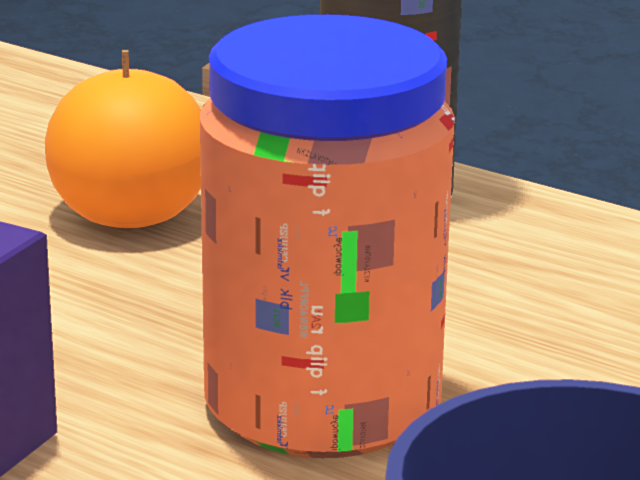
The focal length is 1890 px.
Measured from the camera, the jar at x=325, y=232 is 53 centimetres away.
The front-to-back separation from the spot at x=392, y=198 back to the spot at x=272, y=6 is 336 centimetres.
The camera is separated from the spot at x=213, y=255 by 55 centimetres.
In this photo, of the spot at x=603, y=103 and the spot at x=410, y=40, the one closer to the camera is the spot at x=410, y=40.
